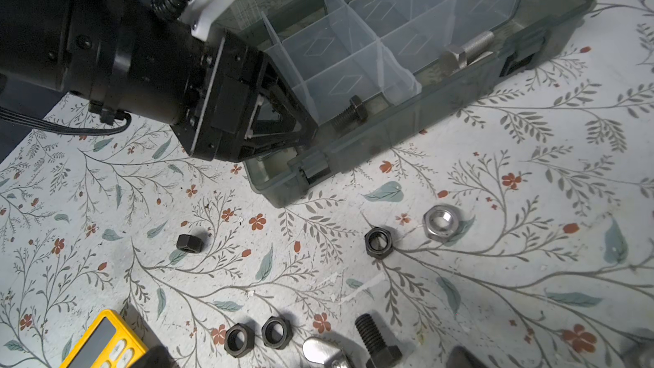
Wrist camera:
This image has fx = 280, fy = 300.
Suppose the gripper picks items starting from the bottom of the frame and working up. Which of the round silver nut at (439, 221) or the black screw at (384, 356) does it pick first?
The black screw.

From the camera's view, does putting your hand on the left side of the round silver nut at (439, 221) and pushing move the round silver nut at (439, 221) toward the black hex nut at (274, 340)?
No.

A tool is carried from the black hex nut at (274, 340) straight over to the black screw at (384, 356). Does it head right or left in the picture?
Right.

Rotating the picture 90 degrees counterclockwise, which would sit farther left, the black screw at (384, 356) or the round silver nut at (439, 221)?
The round silver nut.

